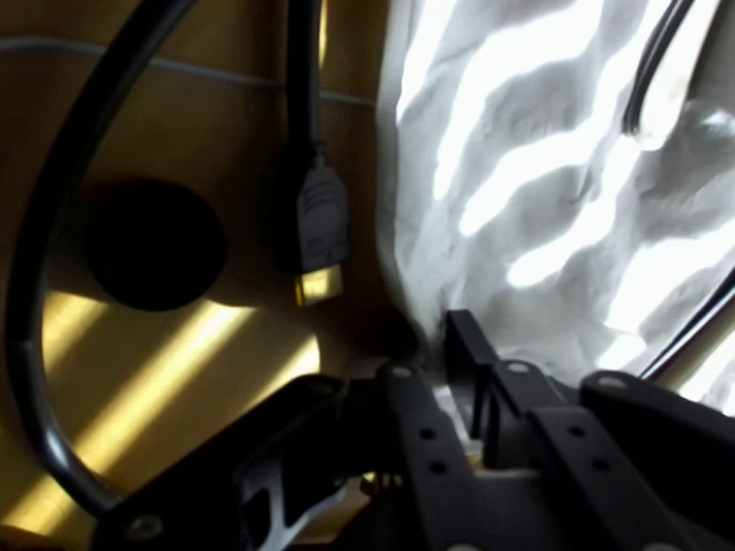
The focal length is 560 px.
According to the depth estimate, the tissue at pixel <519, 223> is 17cm from the camera.
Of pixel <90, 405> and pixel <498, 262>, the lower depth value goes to pixel <90, 405>.
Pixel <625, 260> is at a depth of 20cm.
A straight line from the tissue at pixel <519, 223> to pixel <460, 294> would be 3cm long.
